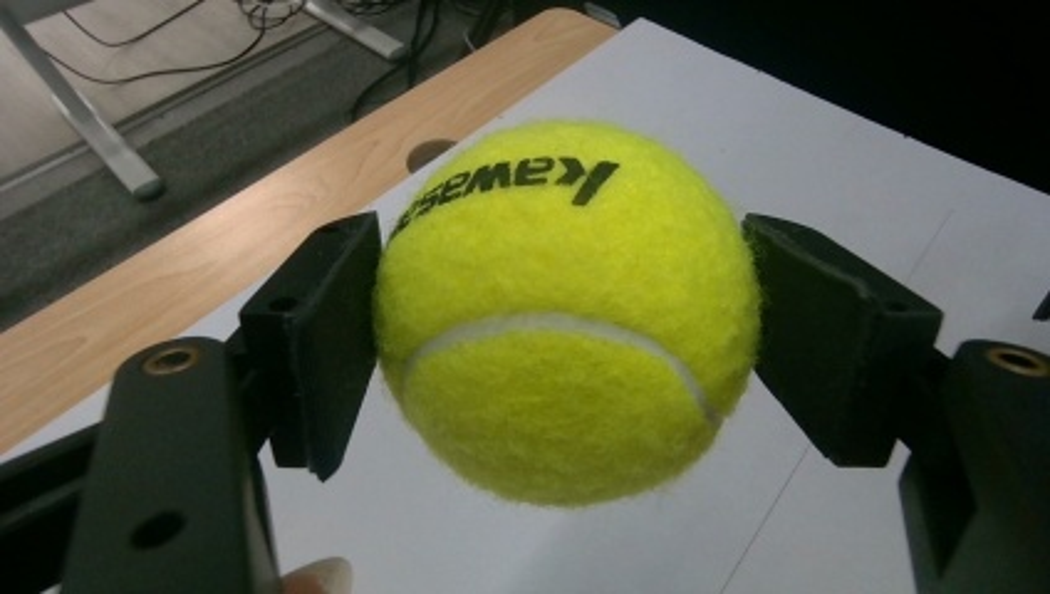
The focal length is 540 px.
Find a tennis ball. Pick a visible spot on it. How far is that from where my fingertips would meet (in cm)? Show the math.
Where the fingertips would meet: at (548, 273), depth ≈ 10.8 cm
Tennis ball: at (565, 290), depth ≈ 6.1 cm
Ahead = object depth − fingertip depth = 6.1 − 10.8 = -4.7 cm
Right of the fingertips ≈ 0.0 cm
Down from the fingertips ≈ 0.4 cm
Distance = √(ahead² + right² + down²) = √((-4.7)² + 0.0² + 0.4²) = 4.7 cm
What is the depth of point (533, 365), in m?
0.06
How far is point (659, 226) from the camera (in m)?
0.06
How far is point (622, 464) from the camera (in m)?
0.07
